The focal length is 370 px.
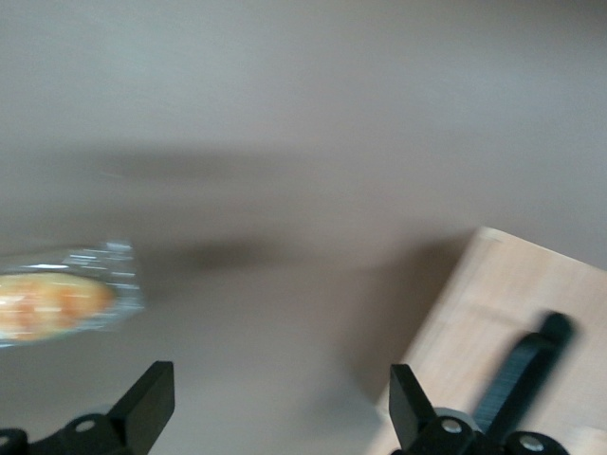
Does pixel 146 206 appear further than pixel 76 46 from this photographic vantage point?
Yes

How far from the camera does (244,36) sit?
364mm

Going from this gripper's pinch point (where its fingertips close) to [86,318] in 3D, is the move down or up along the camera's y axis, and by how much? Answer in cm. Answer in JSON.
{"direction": "down", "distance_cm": 3.6}

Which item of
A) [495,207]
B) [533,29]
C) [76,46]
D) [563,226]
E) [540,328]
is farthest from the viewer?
[563,226]

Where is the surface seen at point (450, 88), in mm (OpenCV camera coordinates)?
(183, -184, 467)

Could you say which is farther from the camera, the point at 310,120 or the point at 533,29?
the point at 533,29

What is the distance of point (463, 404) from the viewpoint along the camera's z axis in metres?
0.491

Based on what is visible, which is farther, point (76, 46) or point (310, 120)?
point (310, 120)

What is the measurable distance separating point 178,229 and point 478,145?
412mm

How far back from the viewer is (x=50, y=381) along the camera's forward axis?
1.297ft

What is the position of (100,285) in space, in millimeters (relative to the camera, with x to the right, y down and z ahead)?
(-213, 55, 378)

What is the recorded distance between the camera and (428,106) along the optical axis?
46.4 cm

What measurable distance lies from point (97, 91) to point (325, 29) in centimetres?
23.6

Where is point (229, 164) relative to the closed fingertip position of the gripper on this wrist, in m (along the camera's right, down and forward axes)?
(-0.071, -0.126, 0.233)

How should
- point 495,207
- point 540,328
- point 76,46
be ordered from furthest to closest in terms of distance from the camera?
point 495,207 > point 540,328 > point 76,46

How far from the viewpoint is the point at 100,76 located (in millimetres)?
331

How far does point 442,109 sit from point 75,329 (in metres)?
0.496

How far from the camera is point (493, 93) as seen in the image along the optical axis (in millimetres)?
492

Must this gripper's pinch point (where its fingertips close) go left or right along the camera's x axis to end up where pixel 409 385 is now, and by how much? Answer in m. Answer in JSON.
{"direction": "right", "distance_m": 0.048}

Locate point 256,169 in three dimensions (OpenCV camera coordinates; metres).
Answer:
(-0.055, -0.070, 0.410)

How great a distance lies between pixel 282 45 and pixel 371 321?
38.3cm

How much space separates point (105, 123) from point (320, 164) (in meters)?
0.226

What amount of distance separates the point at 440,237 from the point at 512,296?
0.121 meters

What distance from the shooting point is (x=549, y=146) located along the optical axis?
55.8cm

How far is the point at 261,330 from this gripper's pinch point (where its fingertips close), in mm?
324

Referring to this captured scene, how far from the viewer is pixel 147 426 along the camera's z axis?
122 mm

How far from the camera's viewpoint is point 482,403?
477mm
